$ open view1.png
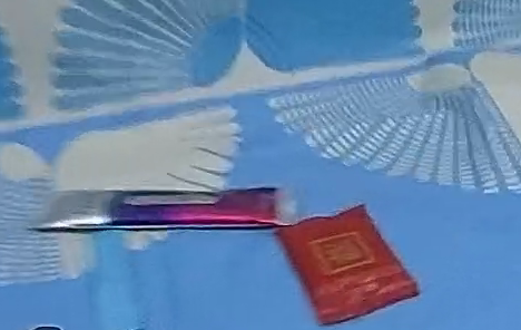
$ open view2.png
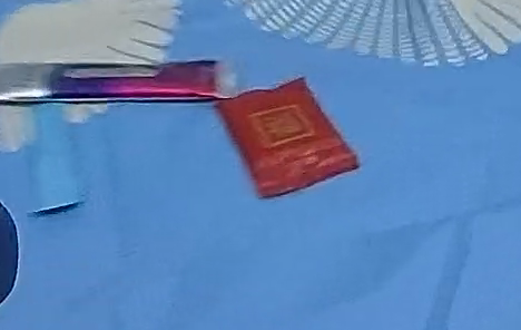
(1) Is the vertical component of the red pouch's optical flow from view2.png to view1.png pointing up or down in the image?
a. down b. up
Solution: a
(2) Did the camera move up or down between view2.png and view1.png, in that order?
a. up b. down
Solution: a
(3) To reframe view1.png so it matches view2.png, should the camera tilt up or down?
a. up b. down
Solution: b
